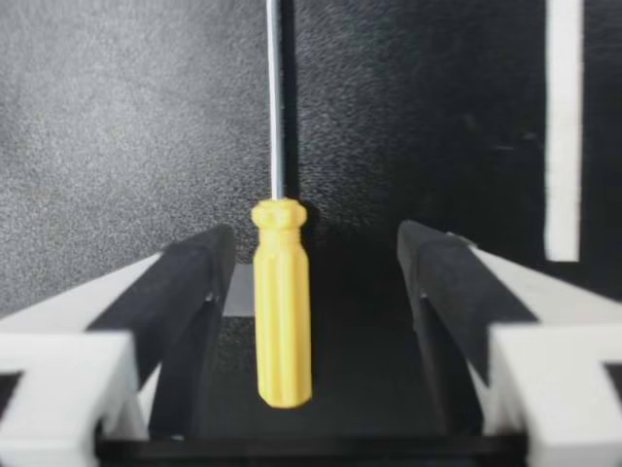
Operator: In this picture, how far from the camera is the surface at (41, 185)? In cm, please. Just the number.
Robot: 21.5
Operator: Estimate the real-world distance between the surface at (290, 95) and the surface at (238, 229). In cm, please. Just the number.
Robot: 4.7
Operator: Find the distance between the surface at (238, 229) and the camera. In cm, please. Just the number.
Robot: 20.8
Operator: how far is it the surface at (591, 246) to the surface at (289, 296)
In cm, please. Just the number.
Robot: 9.7
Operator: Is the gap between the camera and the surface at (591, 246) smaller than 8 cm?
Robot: no
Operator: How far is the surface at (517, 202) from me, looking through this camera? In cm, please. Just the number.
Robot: 19.7
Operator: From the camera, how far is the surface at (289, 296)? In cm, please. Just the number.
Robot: 19.3
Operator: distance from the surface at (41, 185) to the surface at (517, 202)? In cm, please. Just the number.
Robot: 16.1
